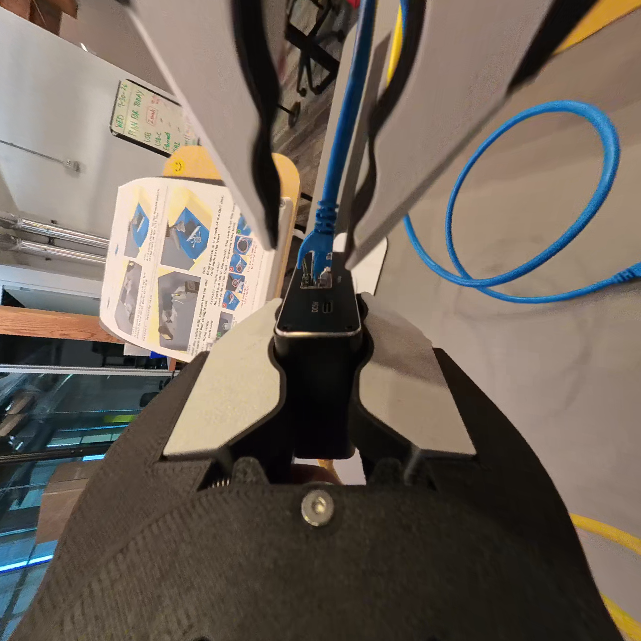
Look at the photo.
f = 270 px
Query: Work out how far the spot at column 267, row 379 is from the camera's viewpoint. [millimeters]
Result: Somewhere near 80 mm.
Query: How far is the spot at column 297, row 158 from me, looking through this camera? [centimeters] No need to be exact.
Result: That's 264 cm.
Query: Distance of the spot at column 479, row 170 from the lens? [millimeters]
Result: It's 324 mm away.
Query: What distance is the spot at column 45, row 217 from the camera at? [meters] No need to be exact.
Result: About 3.33 m.
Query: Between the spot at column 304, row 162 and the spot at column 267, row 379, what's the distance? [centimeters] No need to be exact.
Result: 285 cm
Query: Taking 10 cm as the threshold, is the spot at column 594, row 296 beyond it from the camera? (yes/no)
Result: yes
